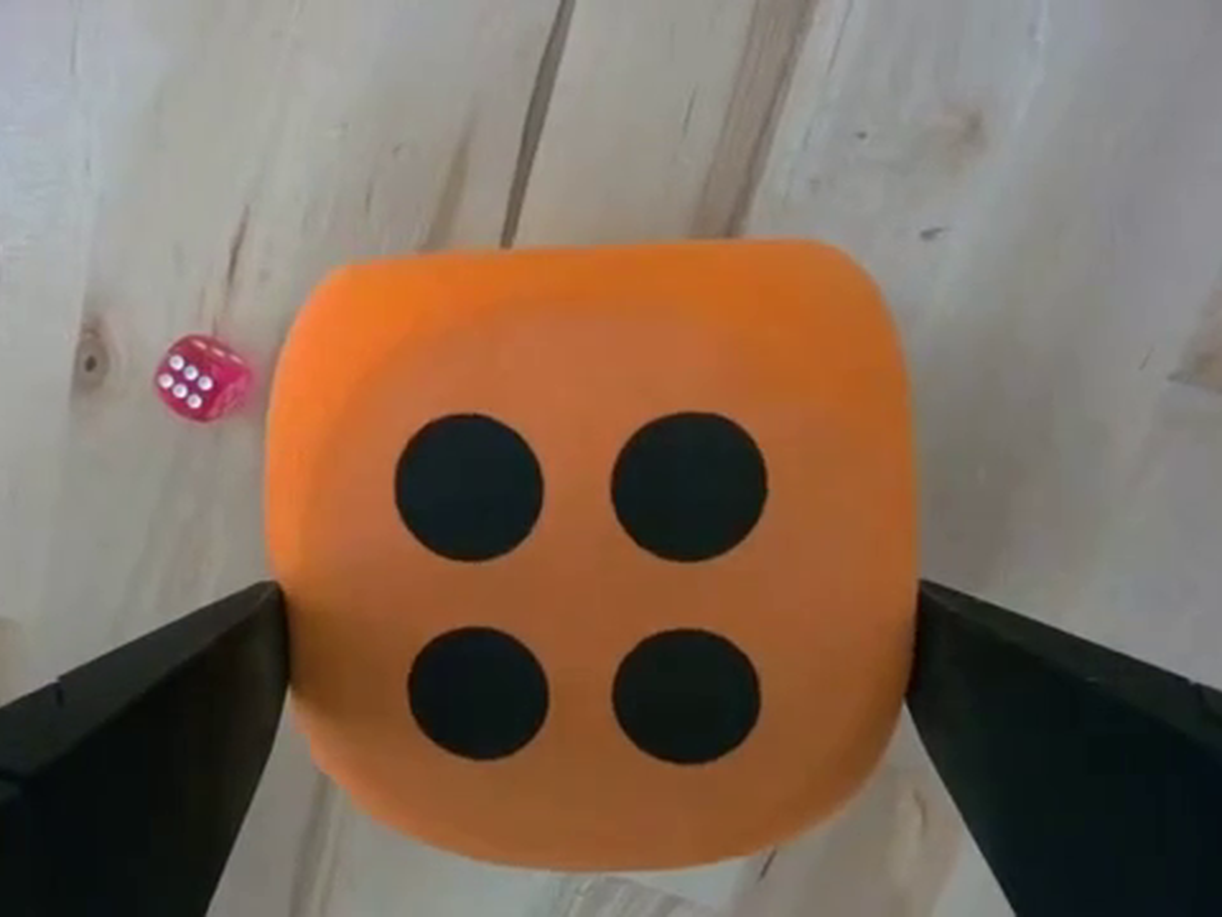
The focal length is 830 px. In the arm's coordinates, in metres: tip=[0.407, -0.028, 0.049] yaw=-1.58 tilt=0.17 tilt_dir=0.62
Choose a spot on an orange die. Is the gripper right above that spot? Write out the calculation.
Orange die: at (591, 500)
Spot straight below the gripper: (597, 609)
Offset right in the image: about -0.001 m
Offset up in the image: about 0.017 m
Image right, in the arm's axes = (cos(yaw), sin(yaw)) = (cos(-1.58), sin(-1.58)) = (-0.009, -1.000)
Image up, in the arm's axes = (-sin(yaw), cos(yaw)) = (1.000, -0.009)
Move = offset right * image right + offset up * image up = -0.001 * (-0.009, -1.000) + 0.017 * (1.000, -0.009) = (0.017, 0.001) m
New position = tip + move = (0.407, -0.028) + (0.017, 0.001) = (0.424, -0.027) m
Distance to move = sqrt(0.017^2 + 0.001^2) = 0.017 m
Lined up (within 0.02 m)? 0.017 < 0.02, so yes
